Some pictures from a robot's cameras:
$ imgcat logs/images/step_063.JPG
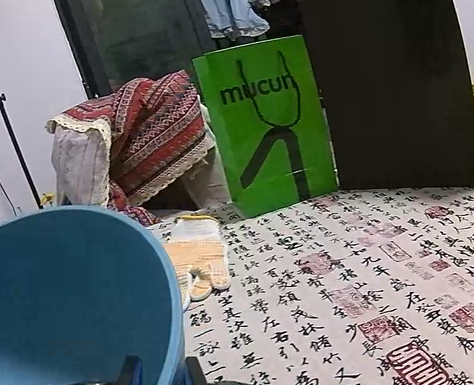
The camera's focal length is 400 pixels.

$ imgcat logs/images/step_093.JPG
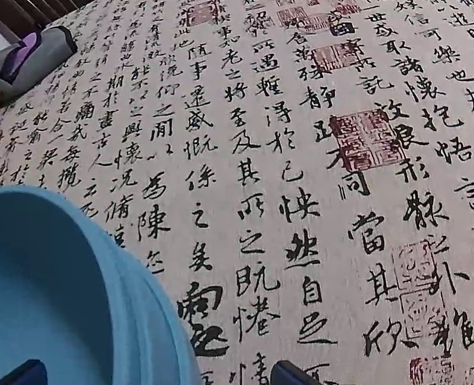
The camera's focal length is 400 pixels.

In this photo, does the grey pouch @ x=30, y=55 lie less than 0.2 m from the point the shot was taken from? Nope
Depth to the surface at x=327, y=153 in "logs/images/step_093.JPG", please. 0.243 m
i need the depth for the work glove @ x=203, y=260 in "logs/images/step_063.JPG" 0.522 m
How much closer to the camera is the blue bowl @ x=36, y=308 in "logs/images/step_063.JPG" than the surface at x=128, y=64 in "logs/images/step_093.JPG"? 0.220 m
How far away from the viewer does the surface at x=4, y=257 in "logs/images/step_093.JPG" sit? 0.152 m
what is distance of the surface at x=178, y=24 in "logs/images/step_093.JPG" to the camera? 0.418 m
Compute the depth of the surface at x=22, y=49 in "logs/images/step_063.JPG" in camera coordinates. 1.640 m
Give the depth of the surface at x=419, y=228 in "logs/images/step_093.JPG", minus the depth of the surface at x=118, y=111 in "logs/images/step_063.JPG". -0.903 m
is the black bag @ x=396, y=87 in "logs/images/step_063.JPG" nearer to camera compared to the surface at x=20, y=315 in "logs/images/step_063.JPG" Nope
